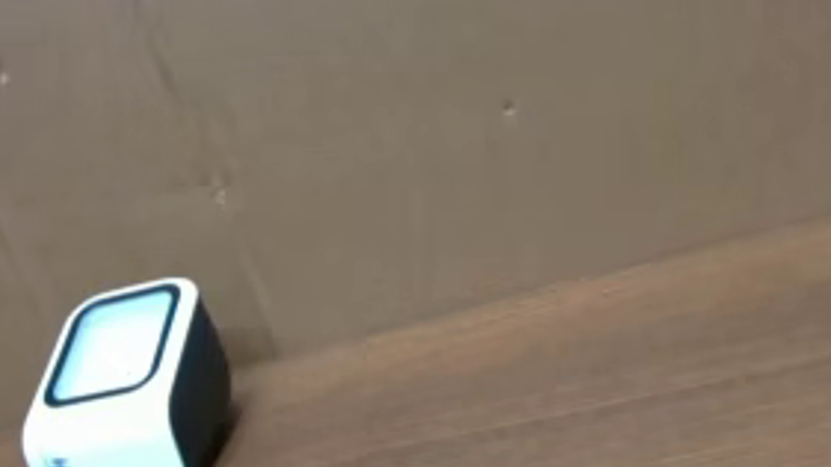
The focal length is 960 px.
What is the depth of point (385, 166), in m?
0.609
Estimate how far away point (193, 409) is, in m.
0.530
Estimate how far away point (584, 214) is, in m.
0.617
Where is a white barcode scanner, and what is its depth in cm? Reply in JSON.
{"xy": [128, 415], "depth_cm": 49.8}
